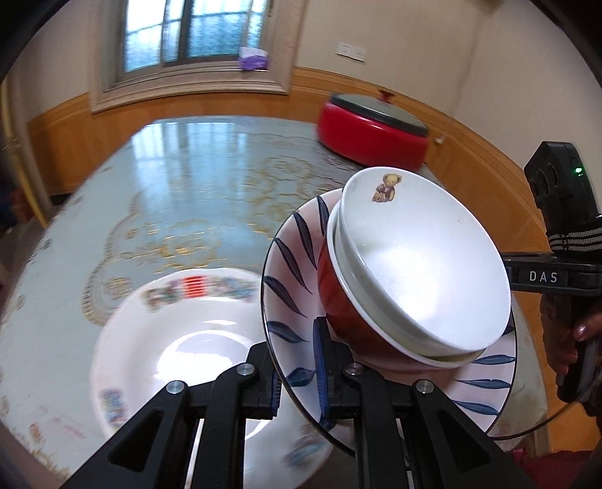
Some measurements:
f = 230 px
Is the spot at pixel (x=199, y=231) in front of the spot at pixel (x=230, y=337), as seen from the camera?
(A) Yes
(B) No
Answer: B
Is the spot at pixel (x=138, y=202) in front of the spot at pixel (x=342, y=408), as seen from the camera?
(A) Yes
(B) No
Answer: B
Is the spot at pixel (x=150, y=96) in front of the spot at pixel (x=313, y=413), as seen from the camera?
(A) No
(B) Yes
Answer: A
distance camera the spot at pixel (x=470, y=204)
(A) 43.1 inches
(B) 66.6 inches
Answer: A
what is distance between the spot at pixel (x=150, y=96) and the spot at pixel (x=470, y=204)
(A) 158.4 inches
(B) 42.4 inches
(C) 306.1 inches
(D) 81.9 inches
Answer: D
Compute the norm of the vector from the spot at pixel (x=342, y=408) to the spot at pixel (x=138, y=202).
(A) 30.6 inches
(B) 17.2 inches
Answer: B
Please give distance of the spot at pixel (x=230, y=337) from the spot at pixel (x=313, y=413).
(A) 6.1 inches
(B) 4.1 inches
Answer: A
